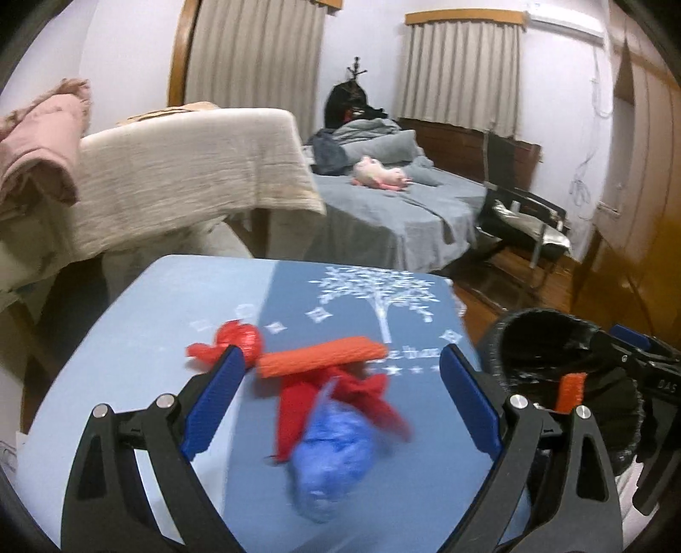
**Question:** Answer this for the image: pixel (261, 378) closer to the camera than the red rag at pixel (298, 408)?
**Answer:** no

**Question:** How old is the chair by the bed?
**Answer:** Can't tell from the photo.

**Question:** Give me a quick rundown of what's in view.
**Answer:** A gripper with two padded jaws is over a table with a tree-print cover, where a few crumpled items and a long orange piece are lying. A bin with a liner stands to the right of the table. Behind it is a bedroom with a bed, a chair, curtained windows and a wall-mounted air conditioner.

**Question:** Estimate the camera's range to the crumpled red wrapper at pixel (238, 338). I need it in cm. Use a full sentence.
**Answer:** Along the camera's viewing axis, the crumpled red wrapper at pixel (238, 338) is 26.0 centimetres out.

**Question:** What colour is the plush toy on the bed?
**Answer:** The plush toy is pink.

**Question:** How far does the camera sit from the orange strip at pixel (319, 361)? I need it in cm. Use a full sentence.
**Answer:** Looking through the camera, the orange strip at pixel (319, 361) is about 24.0 centimetres away.

